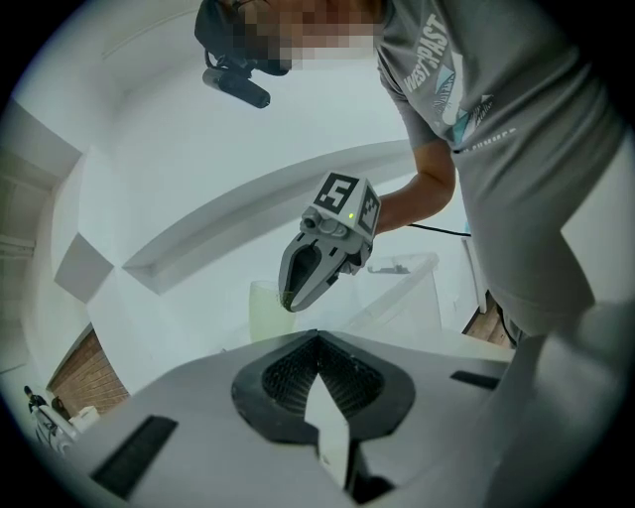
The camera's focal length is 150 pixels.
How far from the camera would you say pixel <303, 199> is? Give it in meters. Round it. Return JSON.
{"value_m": 0.64}
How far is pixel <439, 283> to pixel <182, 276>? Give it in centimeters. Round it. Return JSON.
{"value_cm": 135}
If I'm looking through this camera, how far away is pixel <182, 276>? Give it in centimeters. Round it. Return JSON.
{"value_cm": 51}
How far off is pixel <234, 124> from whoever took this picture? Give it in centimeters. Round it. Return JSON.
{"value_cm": 41}
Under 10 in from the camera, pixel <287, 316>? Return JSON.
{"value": true}
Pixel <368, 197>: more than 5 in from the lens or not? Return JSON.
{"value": true}
